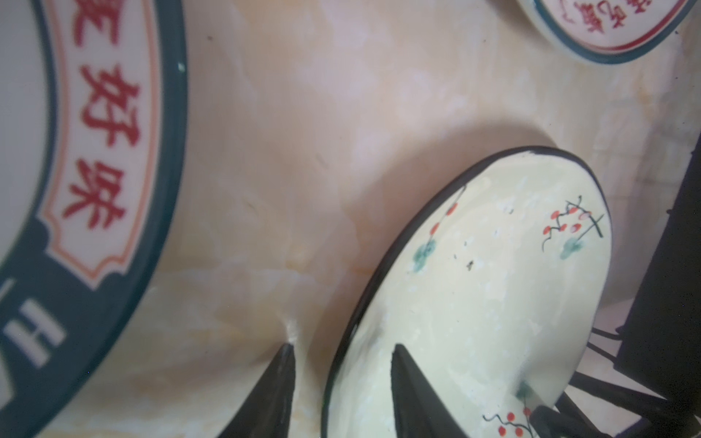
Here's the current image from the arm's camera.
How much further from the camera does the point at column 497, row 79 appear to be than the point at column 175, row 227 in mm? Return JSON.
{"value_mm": 35}
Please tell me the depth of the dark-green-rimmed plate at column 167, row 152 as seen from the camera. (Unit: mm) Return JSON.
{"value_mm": 51}
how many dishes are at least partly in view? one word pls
Three
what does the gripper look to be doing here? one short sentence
It seems to be lining up its fingers to grasp the edge of the cream plate with the painted flowers.
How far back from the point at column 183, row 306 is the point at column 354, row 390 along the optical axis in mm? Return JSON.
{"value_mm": 28}
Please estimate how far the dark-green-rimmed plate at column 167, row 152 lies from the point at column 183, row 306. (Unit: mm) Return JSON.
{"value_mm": 53}
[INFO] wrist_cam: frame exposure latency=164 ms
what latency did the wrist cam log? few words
164 ms
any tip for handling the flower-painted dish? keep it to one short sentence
Grip it gently but firmly by the rim so it doesn't slip or chip.
